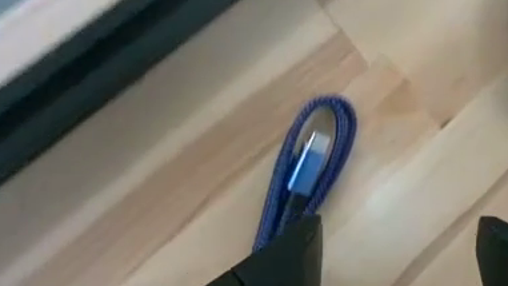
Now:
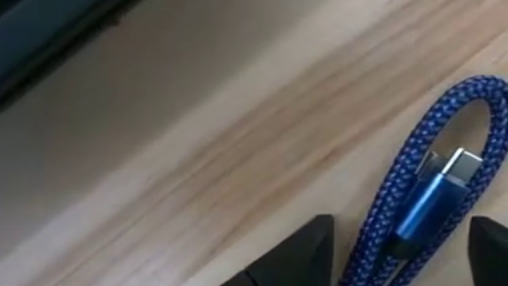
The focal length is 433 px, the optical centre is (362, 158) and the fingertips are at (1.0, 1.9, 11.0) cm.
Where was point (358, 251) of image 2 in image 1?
[266, 207]
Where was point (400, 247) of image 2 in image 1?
[292, 197]
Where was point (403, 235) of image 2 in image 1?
[292, 190]
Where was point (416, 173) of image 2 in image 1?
[294, 152]
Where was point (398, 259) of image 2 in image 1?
[293, 208]
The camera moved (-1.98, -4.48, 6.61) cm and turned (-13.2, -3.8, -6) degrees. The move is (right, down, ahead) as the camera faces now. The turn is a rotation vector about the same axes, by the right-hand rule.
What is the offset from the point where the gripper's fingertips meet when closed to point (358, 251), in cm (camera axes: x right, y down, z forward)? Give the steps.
In image 1: (266, 207)
Lens distortion: small
Without the rotation = (266, 207) rotated by (13.2, 3.8, 6) degrees = (296, 98)
Shift in y = 98 - 251 = -153 px
Pixels from centre = 98 - 158 = -60 px
Depth = (focal length * move down - pixels from centre * move ahead) / shift = (433 * (-4.48) - (-60) * 6.61) / (-153) = (-1939.84 - (-396.6)) / (-153) = -1543.24 / (-153) = 10.1 cm
Right of the camera = (x - centre x) * depth / focal length = (358 - 362) * 10.1 / 433 = -0.1 cm
Down from the camera = (y - centre y) * depth / focal length = (251 - 158) * 10.1 / 433 = 2.2 cm
From the fingertips = (right, down, depth) - fingertips = (-0.1, 2.2, 10.1) - (1.0, 1.9, 11.0) = (-1.1, 0.3, -0.9) cm
If I closed now, would that point be between the fingertips? yes
